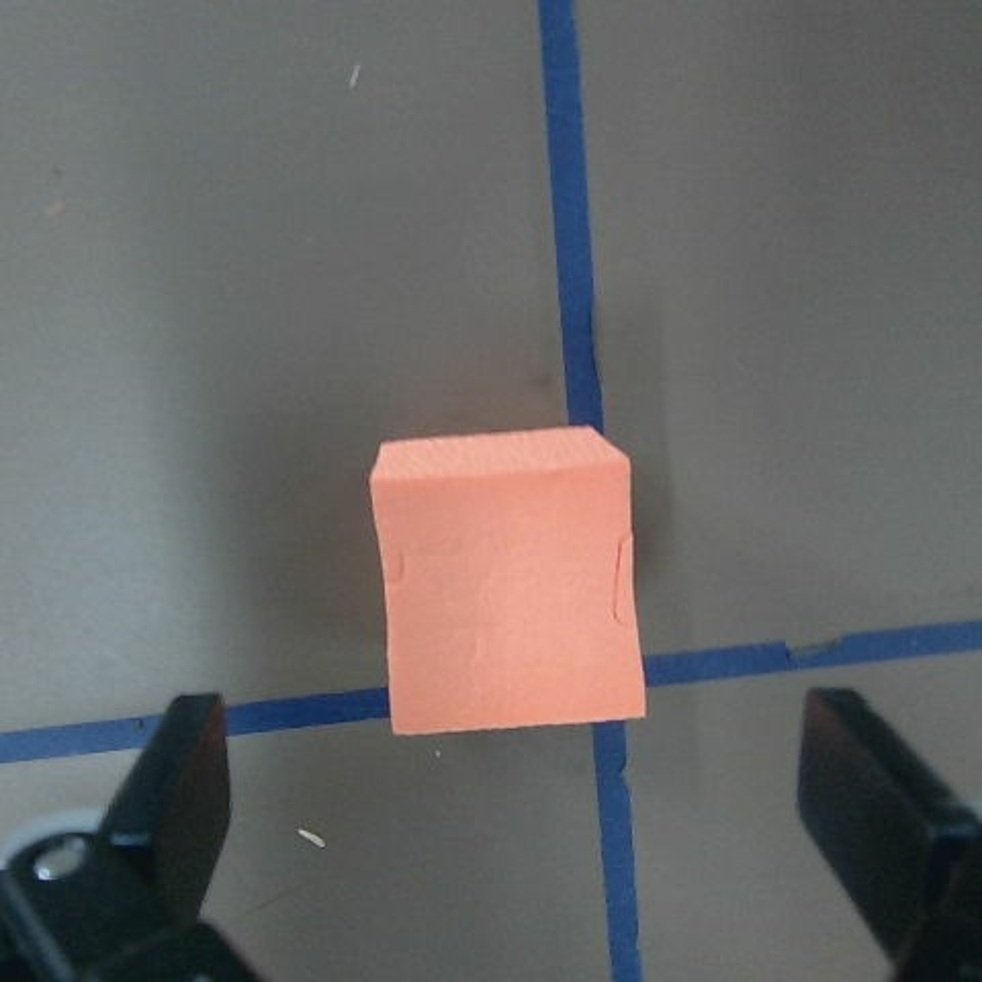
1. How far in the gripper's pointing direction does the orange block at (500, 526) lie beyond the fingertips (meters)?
0.071
